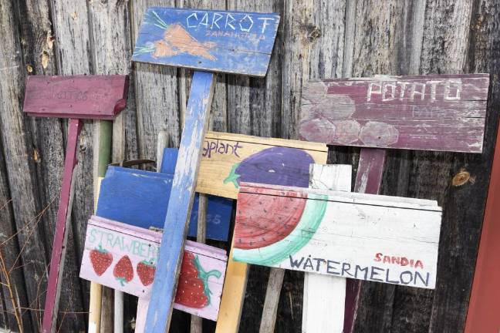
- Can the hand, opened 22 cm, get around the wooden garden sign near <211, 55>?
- nope
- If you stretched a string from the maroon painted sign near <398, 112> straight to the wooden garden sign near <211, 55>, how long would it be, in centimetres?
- 45.4 cm
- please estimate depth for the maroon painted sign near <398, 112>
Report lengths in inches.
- 39.6 in
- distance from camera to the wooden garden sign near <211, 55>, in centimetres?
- 111.1 cm
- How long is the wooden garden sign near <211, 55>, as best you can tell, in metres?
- 0.779 m
